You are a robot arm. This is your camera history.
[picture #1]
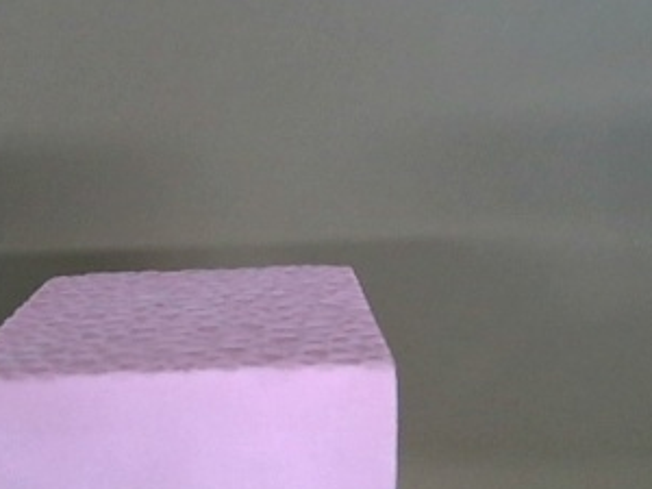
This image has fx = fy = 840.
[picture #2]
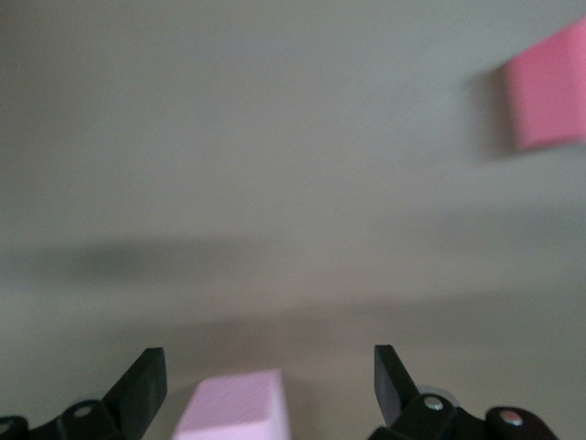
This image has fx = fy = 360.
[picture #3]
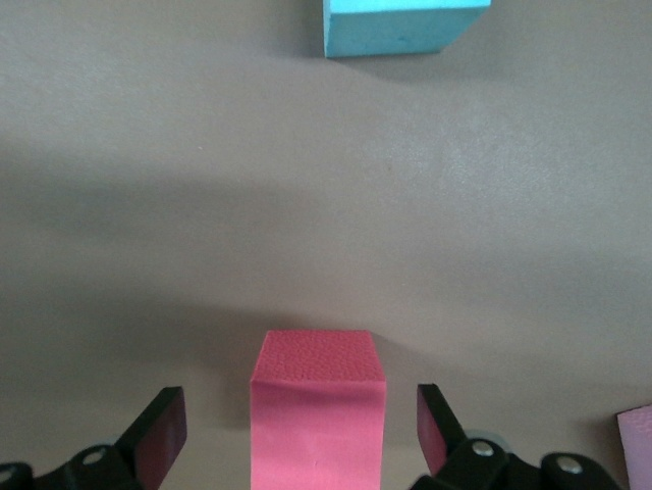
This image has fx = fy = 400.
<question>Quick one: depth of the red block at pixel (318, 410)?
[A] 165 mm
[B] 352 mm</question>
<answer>A</answer>
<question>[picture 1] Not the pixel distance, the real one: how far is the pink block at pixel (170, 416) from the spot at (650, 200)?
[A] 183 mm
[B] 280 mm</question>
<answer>A</answer>
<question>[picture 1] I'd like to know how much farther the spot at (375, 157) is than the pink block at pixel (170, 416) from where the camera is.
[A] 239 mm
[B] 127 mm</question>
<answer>B</answer>
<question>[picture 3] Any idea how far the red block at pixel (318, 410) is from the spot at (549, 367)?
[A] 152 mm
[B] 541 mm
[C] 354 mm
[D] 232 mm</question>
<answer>A</answer>
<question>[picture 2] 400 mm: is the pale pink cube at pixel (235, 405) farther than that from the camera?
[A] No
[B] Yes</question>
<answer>A</answer>
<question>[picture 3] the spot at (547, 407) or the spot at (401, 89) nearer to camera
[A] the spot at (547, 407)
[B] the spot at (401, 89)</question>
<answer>B</answer>
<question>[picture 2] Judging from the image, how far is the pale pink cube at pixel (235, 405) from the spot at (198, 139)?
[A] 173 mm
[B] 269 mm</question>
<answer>A</answer>
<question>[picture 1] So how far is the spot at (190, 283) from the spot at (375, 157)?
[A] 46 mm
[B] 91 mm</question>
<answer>B</answer>
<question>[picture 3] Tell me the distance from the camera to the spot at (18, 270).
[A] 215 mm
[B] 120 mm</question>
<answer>A</answer>
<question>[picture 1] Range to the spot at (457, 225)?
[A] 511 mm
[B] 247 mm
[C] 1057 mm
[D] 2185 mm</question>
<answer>B</answer>
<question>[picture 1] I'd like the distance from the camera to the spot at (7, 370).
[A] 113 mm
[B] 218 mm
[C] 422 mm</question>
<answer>A</answer>
